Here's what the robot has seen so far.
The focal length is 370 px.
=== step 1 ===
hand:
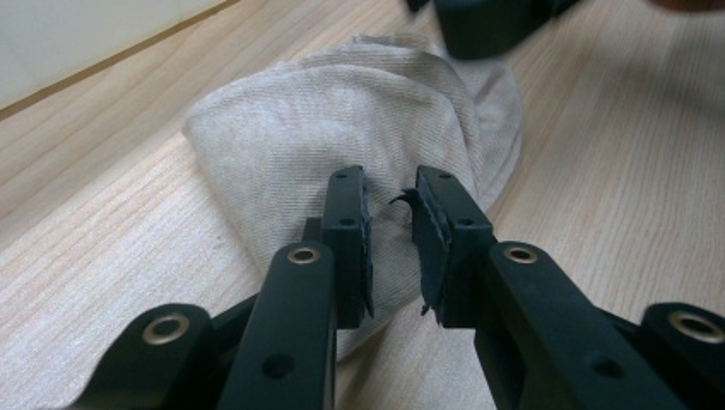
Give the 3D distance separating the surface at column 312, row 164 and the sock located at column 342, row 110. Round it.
2 cm
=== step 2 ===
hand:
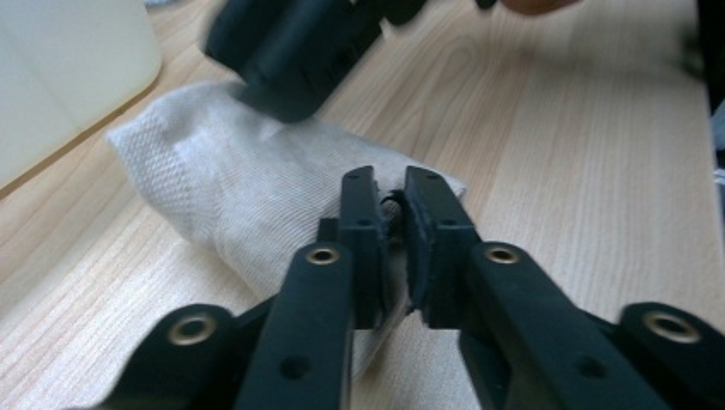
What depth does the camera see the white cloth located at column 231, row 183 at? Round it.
9 cm
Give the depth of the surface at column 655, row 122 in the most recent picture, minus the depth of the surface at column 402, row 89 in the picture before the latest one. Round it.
6 cm
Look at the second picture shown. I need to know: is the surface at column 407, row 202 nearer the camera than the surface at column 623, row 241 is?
Yes
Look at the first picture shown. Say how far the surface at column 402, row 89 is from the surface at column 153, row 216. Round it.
9 cm
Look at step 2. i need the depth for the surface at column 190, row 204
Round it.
9 cm
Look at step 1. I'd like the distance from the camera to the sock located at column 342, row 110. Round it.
11 cm
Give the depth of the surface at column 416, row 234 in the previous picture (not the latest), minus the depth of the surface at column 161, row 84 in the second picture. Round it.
-7 cm
